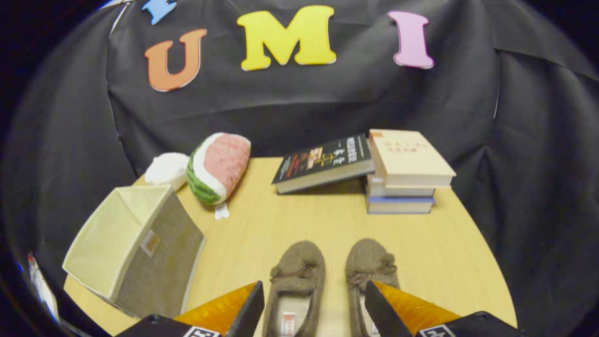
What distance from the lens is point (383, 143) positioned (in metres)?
0.516

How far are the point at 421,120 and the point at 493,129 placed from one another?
0.369 m

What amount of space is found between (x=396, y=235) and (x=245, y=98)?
0.742 m

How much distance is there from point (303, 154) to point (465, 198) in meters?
0.872

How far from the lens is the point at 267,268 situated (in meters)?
0.342

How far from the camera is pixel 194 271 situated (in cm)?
33.7

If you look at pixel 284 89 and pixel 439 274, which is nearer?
pixel 439 274

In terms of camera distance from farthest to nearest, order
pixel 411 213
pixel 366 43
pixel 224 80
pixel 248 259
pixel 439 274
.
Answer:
pixel 224 80, pixel 366 43, pixel 411 213, pixel 248 259, pixel 439 274

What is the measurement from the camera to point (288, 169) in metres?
0.595

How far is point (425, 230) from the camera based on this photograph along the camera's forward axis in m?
0.375

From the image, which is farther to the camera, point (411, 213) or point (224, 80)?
point (224, 80)

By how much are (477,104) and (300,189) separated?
0.887 m

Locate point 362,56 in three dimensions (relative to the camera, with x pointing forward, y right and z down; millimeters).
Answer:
(654, 217, -488)

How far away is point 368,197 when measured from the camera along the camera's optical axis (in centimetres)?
46.5

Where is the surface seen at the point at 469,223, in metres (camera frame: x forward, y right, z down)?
(0.362, 0.398, 0.136)

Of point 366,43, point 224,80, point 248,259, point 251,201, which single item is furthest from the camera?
point 224,80

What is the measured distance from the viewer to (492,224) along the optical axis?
1.896 feet

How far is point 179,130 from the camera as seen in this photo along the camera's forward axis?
33.35 inches

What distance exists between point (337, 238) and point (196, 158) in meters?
0.422

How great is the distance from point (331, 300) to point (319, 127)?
27.15 inches

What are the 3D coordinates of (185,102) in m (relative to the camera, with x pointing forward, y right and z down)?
(0.786, -0.501, -0.341)

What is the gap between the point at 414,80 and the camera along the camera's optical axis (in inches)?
26.27

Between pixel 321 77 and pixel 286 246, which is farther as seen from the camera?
pixel 321 77
